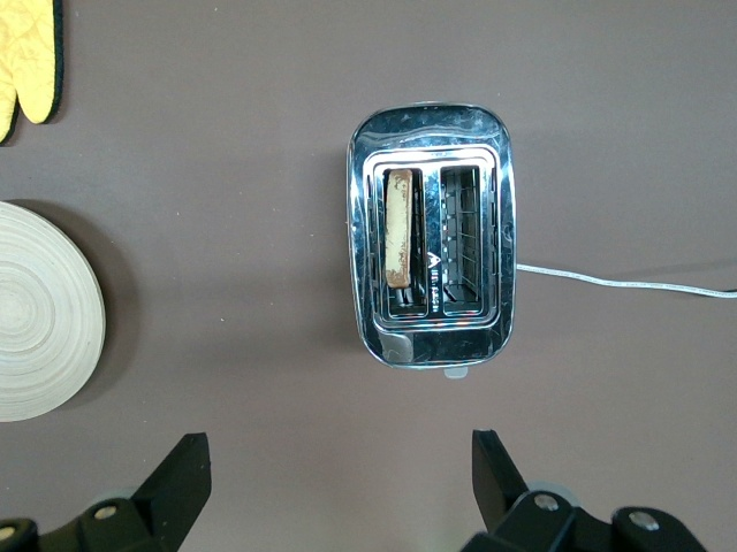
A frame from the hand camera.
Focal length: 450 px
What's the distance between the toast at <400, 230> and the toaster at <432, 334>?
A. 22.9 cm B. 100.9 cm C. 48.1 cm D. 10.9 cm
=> D. 10.9 cm
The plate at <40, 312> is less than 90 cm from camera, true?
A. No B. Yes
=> B. Yes
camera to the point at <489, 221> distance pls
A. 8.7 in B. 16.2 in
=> B. 16.2 in
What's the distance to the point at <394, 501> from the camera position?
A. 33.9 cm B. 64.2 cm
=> B. 64.2 cm
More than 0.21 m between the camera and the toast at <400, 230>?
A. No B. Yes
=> B. Yes
